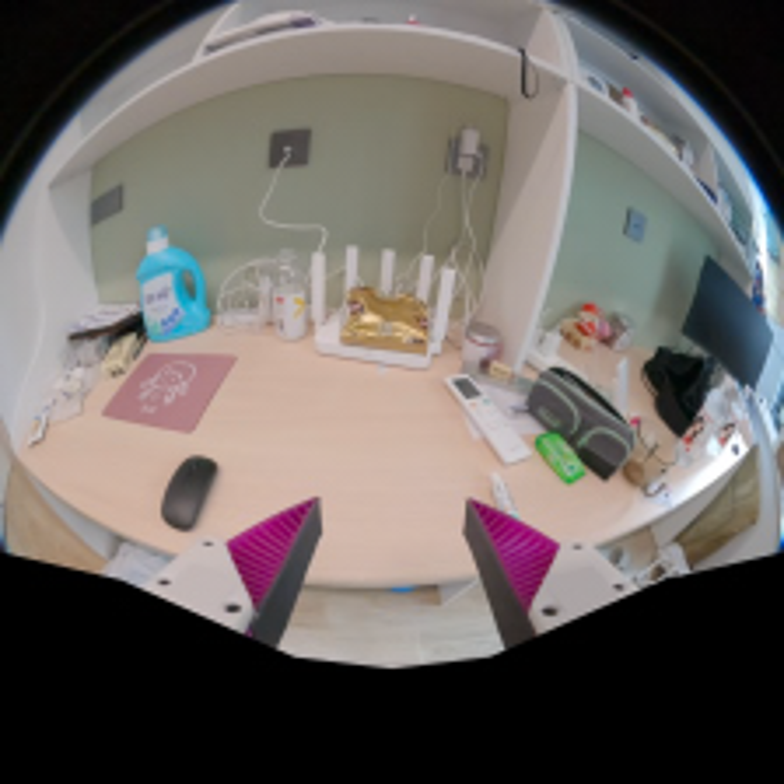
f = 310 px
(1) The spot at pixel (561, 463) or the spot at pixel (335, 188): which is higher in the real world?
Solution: The spot at pixel (335, 188)
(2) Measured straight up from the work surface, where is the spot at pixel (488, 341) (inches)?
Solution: 2.4 inches
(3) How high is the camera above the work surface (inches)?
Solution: 12.6 inches
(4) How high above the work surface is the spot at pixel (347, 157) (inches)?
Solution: 14.8 inches
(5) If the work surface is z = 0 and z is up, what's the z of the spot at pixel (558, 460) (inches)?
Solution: 0.8 inches
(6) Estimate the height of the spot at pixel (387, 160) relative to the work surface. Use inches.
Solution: 14.7 inches
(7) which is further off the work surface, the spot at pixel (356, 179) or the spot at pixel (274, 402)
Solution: The spot at pixel (356, 179)
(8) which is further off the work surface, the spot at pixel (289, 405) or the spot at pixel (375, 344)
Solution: The spot at pixel (375, 344)
